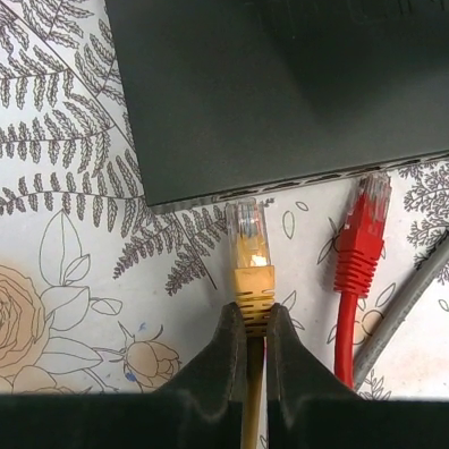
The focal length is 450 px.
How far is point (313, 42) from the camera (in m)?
0.137
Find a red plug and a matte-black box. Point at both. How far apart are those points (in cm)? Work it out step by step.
Red plug: at (362, 235), depth ≈ 15.1 cm
Matte-black box: at (264, 85), depth ≈ 13.6 cm
Difference across the image ≈ 5.6 cm
Depth difference = 15.1 − 13.6 = 1.5 cm
Distance = √(difference across the image² + depth difference²) = √(5.6² + 1.5²) = 5.8 cm
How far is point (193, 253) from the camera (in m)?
0.156
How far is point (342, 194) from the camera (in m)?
0.163
